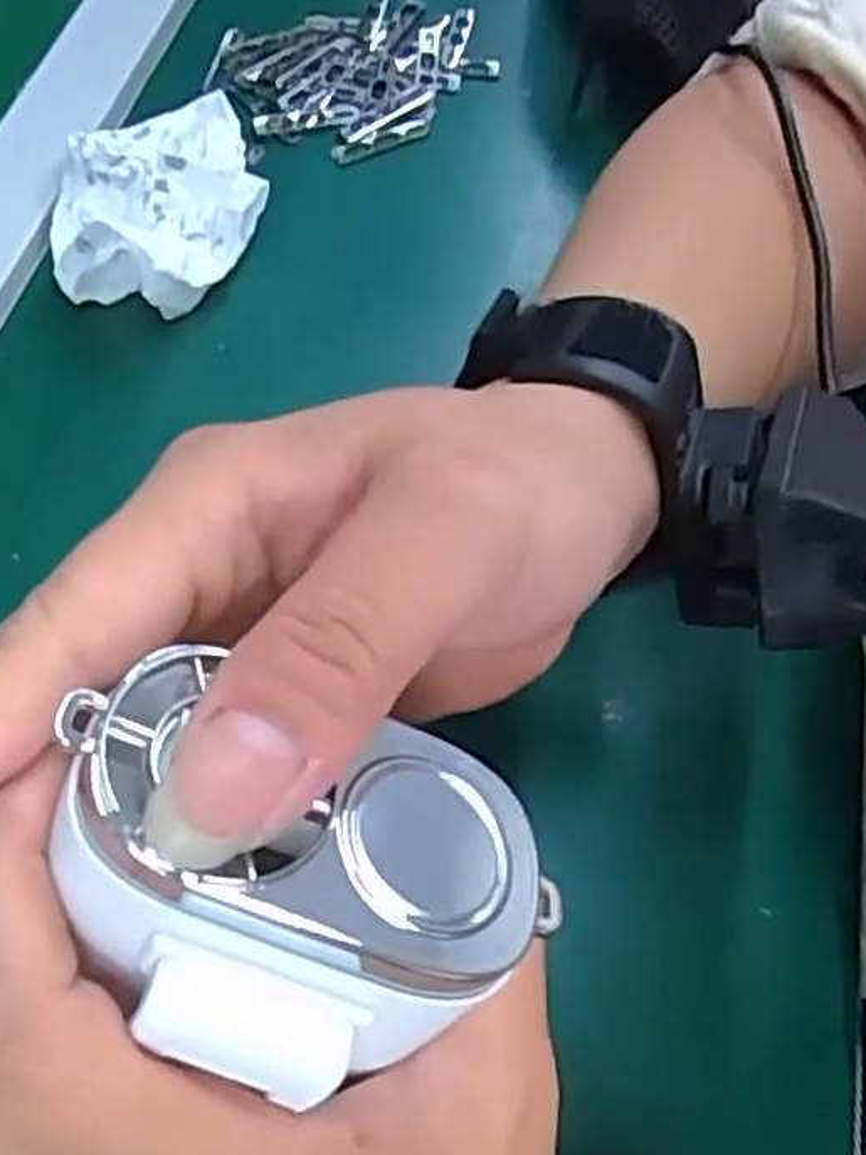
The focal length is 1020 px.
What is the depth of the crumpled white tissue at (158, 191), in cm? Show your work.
Edge pixels: (168, 111), (166, 320)
Physical span ≈ 7.7 cm
Span in the image = √((168 - 166)² + (320 - 111)²) = 209 px
Distance from the camera = focal length × physical span / span in the image = 1020 × 7.7 / 209 = 37.6 cm
